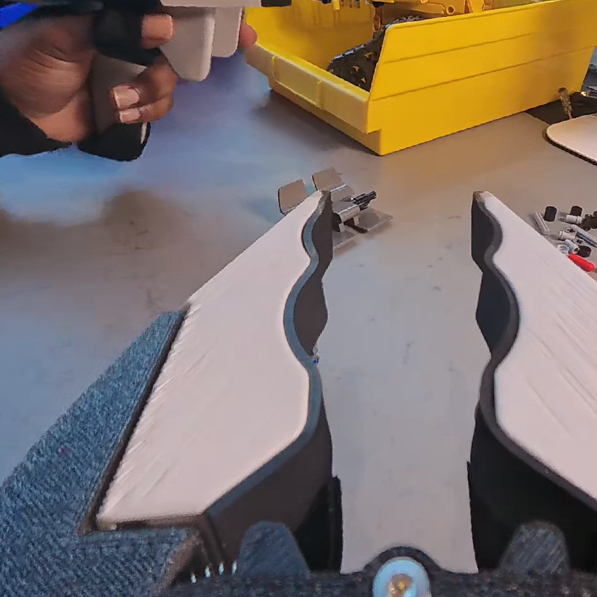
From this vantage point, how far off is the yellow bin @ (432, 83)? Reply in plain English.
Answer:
Relative to the camera, the yellow bin @ (432, 83) sits at a depth of 379 millimeters.
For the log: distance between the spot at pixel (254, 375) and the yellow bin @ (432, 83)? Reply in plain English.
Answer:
Measured in 3D, the distance from the spot at pixel (254, 375) to the yellow bin @ (432, 83) is 361 millimeters.
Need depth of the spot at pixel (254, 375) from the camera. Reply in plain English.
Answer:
The photo places the spot at pixel (254, 375) at a depth of 85 millimeters.
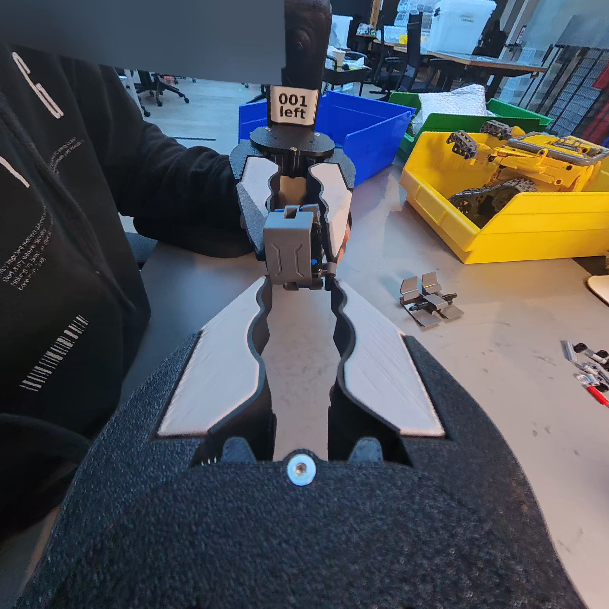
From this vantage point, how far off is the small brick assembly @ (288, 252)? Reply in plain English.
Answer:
Relative to the camera, the small brick assembly @ (288, 252) sits at a depth of 132 millimeters.
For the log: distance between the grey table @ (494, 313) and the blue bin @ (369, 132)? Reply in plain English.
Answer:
Measured in 3D, the distance from the grey table @ (494, 313) to the blue bin @ (369, 132) is 318 millimeters.
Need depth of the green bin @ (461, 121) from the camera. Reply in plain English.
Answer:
The photo places the green bin @ (461, 121) at a depth of 517 millimeters.
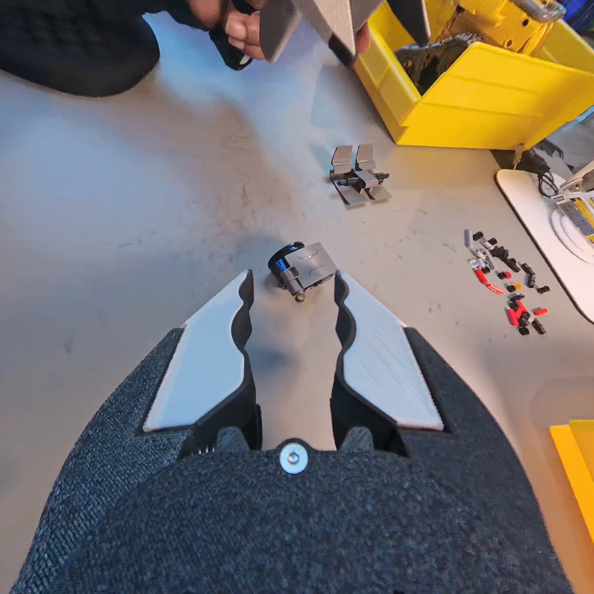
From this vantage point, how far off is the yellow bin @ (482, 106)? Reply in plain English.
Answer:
Relative to the camera, the yellow bin @ (482, 106) sits at a depth of 276 millimeters.
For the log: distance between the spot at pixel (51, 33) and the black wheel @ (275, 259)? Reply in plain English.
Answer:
Measured in 3D, the distance from the spot at pixel (51, 33) to the black wheel @ (275, 259) is 252 millimeters.
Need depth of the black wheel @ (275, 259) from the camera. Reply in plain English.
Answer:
The photo places the black wheel @ (275, 259) at a depth of 169 millimeters.
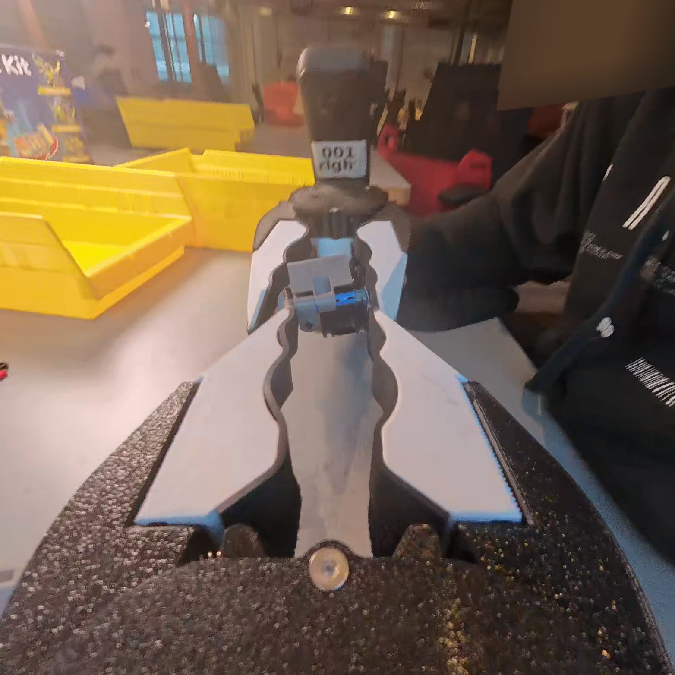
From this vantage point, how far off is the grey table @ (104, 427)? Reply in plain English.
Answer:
Relative to the camera, the grey table @ (104, 427) sits at a depth of 238 millimeters.
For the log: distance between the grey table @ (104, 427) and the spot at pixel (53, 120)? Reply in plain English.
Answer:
Measured in 3D, the distance from the grey table @ (104, 427) to the spot at pixel (53, 120) is 561 millimeters.
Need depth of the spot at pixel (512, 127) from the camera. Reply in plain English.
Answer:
The photo places the spot at pixel (512, 127) at a depth of 1122 millimeters.
